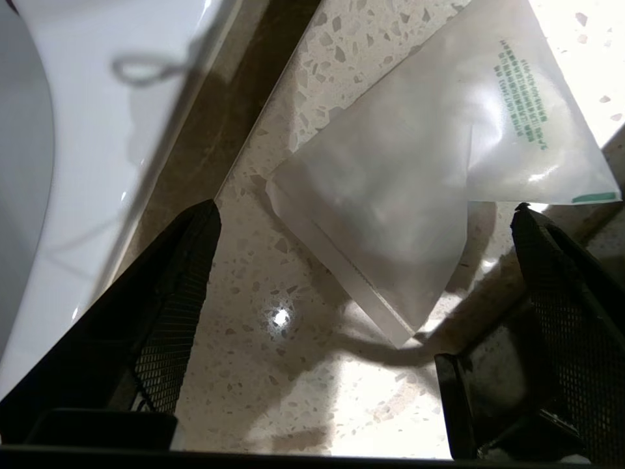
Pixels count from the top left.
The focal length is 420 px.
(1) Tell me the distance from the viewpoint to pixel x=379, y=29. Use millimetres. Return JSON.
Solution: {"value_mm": 120}
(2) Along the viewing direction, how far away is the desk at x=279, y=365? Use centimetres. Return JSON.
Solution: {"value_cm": 17.1}
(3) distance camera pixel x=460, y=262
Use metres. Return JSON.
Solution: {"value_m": 0.147}
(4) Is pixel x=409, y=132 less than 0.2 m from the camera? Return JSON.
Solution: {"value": true}
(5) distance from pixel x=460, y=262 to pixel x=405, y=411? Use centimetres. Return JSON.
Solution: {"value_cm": 7.3}
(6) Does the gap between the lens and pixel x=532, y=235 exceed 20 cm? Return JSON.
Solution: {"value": false}
